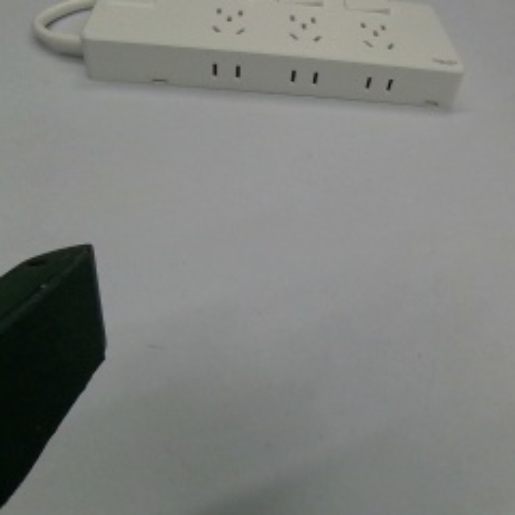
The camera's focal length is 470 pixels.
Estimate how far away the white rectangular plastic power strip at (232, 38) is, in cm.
26.2
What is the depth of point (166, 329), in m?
0.17
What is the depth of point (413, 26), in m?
0.29
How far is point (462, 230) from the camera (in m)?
0.22
